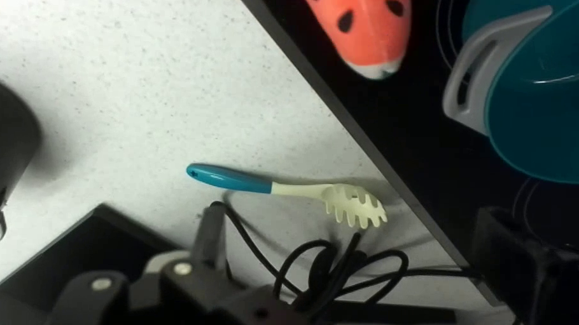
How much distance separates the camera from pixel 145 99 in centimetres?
33.8

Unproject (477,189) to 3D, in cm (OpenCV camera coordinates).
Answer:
(14.8, 2.1, 38.0)

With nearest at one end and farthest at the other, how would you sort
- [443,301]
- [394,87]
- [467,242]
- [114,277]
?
[114,277] < [394,87] < [467,242] < [443,301]

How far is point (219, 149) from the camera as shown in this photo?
1.220 feet

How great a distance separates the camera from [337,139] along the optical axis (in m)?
0.356

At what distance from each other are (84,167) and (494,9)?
0.334m

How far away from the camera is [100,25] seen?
0.967 feet

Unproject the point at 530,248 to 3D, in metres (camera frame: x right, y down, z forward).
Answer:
(0.065, 0.023, 0.132)

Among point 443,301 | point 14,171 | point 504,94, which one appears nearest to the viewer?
point 504,94

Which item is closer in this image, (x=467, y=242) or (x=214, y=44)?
(x=214, y=44)

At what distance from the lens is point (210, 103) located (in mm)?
337

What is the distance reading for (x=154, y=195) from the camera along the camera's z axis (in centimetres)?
42.1

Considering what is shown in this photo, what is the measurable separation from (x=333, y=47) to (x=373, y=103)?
0.053 meters

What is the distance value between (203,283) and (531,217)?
0.368 meters

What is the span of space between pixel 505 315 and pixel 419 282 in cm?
10.5

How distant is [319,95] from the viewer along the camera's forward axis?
1.058 ft

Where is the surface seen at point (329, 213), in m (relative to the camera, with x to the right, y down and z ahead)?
(0.036, 0.046, 0.426)

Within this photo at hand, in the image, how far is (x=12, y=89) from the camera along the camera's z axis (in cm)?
34.1

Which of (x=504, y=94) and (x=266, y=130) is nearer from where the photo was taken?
(x=504, y=94)

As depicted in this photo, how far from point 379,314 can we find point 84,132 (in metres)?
0.361

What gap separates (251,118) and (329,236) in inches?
6.41

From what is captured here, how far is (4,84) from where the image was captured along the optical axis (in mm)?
338

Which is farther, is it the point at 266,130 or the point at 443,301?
the point at 443,301
